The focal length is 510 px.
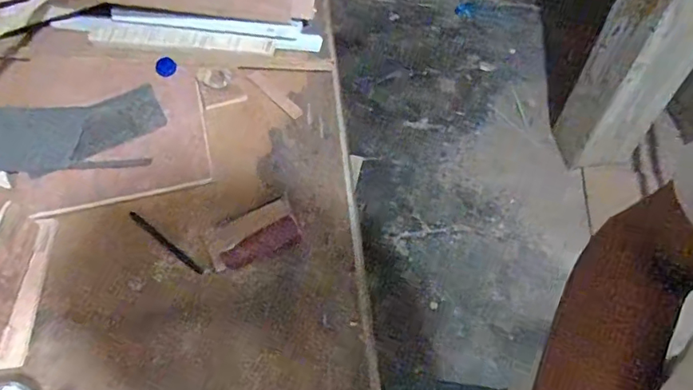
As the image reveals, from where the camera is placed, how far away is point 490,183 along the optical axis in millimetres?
1725

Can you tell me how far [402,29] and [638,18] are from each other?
1.025 meters

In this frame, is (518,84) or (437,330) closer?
(437,330)

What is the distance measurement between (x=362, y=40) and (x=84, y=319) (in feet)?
5.627

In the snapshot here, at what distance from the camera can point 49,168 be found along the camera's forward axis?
70.5cm

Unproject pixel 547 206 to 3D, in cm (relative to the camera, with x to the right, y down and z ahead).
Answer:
(64.9, 3.7, 165.9)

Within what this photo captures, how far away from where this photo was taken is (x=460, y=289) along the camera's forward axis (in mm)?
1515

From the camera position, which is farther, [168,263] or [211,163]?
[211,163]

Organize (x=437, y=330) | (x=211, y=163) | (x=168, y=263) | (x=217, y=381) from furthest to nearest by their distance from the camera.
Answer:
(x=437, y=330)
(x=211, y=163)
(x=168, y=263)
(x=217, y=381)

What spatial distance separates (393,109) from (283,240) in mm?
1353

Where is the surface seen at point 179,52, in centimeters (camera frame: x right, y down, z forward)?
(-26.9, -22.9, 82.5)

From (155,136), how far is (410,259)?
3.303 feet

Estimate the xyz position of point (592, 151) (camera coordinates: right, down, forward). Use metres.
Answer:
(0.846, -0.150, 1.767)

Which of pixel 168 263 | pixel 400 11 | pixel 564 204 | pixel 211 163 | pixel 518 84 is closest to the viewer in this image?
pixel 168 263

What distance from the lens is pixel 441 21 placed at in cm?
223.4

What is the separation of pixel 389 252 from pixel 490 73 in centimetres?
91.6

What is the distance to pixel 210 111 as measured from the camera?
762 mm

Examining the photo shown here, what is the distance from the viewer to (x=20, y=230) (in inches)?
23.00

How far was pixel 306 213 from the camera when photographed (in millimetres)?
666

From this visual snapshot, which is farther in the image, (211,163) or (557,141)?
(557,141)

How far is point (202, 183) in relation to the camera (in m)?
0.690

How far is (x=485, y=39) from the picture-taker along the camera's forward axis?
2.183 metres

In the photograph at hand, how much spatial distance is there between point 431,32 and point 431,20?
0.085 m
